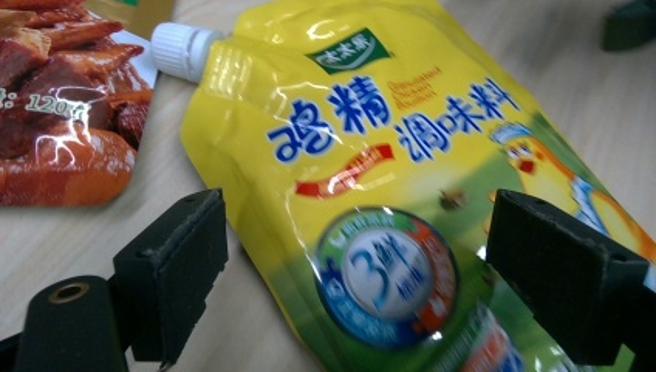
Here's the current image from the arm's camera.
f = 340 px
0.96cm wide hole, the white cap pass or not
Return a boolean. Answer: False
